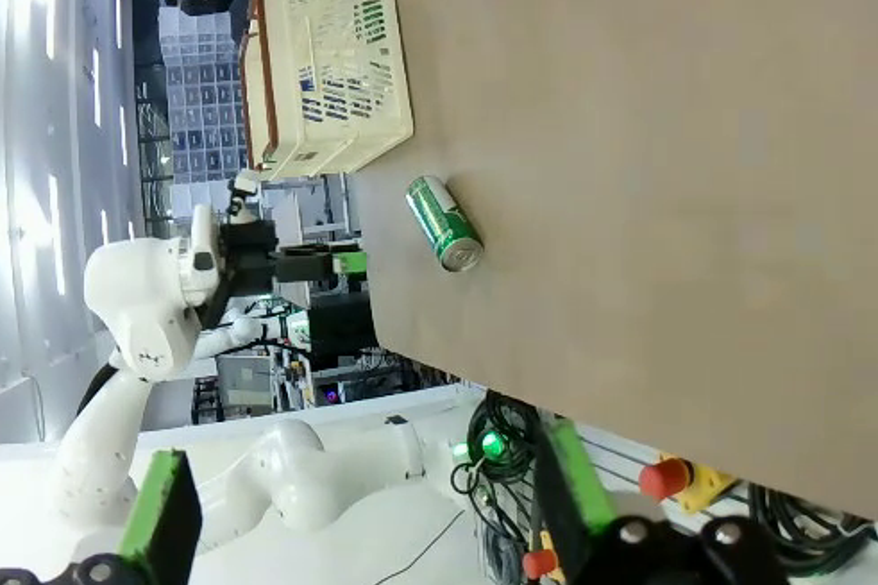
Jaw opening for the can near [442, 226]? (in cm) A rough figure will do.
approx. 5 centimeters
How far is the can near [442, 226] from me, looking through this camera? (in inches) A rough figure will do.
approx. 29 inches
